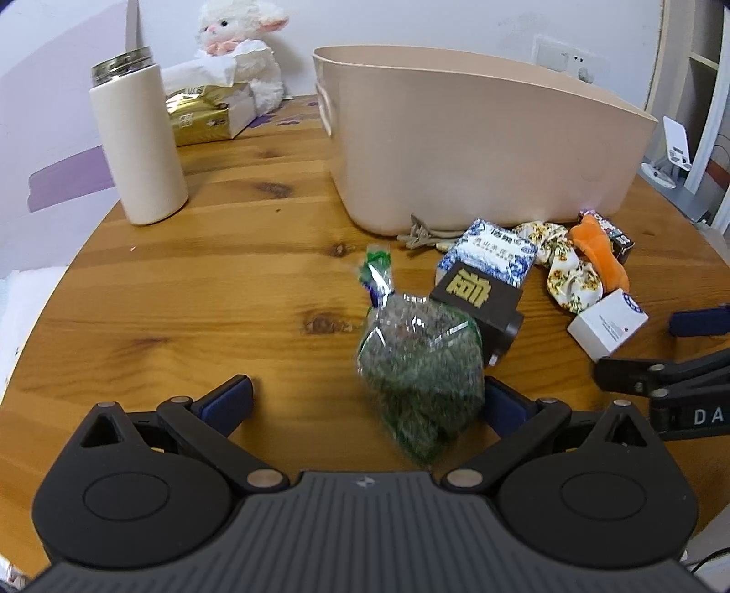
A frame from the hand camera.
Measure how much further back the spot at (522, 36) is relative to the spot at (602, 209). (Unit: millimeters) A rough figure will do. Leave out the unit.
236
Give the 3D distance separating the spot at (522, 36) and the green bag at (420, 365). (Unit: millimeters) A rough figure will do. Leave out the unit.
719
Distance, the spot at (221, 216) to the spot at (372, 337)? (Unit: millimeters) A rough figure will do. Leave out the unit.
187
Estimate how far the spot at (481, 272) lies from the spot at (527, 66) in the physical scene. (Unit: millimeters) A rough figure will do. Leave out the unit.
335
What depth does the camera see the green bag at (420, 365) at? (Unit: millimeters) A rough figure will do. Leave out the unit.
129
Which is at a greater distance from the camera, the spot at (481, 272) or the spot at (181, 39)?
spot at (181, 39)
